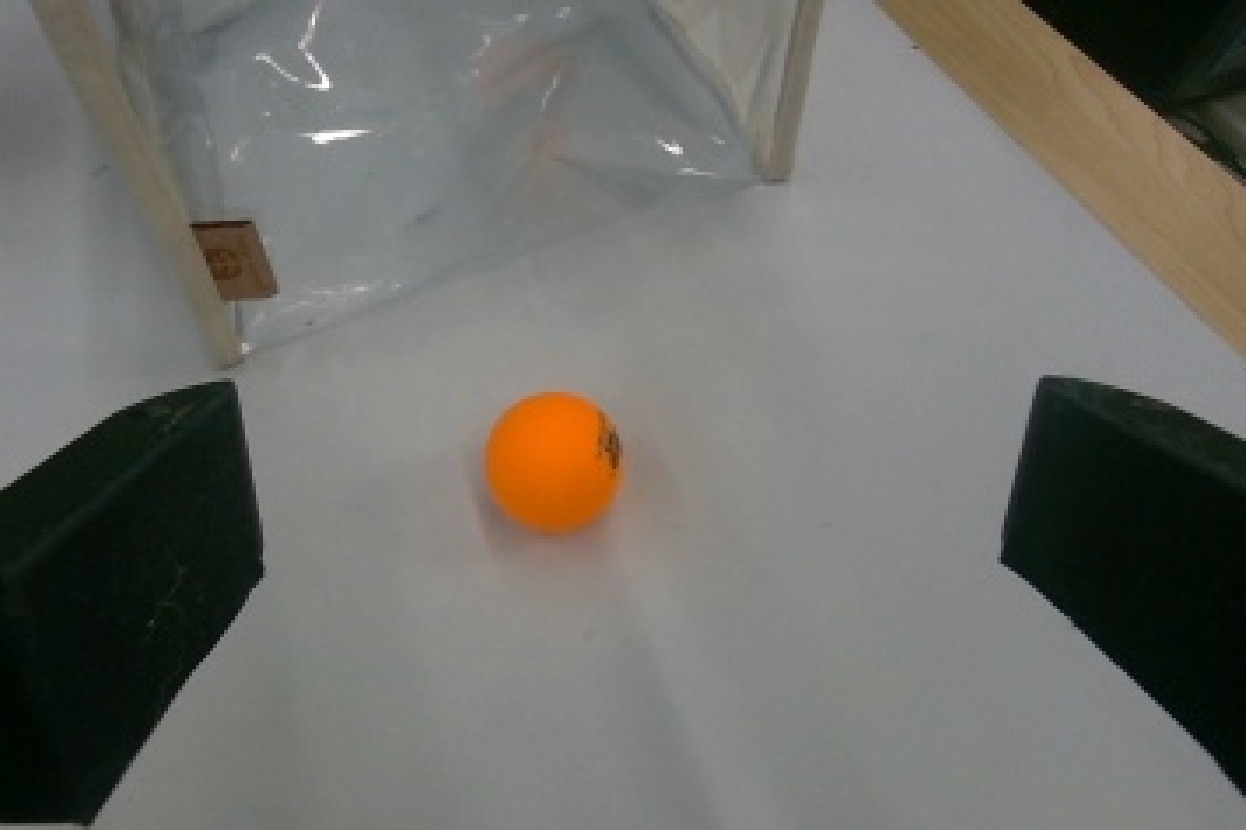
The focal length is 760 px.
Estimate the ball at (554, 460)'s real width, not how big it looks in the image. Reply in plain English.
Roughly 39 mm.
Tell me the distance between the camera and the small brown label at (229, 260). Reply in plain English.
The depth is 231 mm.
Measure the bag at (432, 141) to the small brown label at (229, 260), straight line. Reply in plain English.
That's roughly 123 mm.
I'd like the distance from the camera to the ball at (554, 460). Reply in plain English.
208 mm.
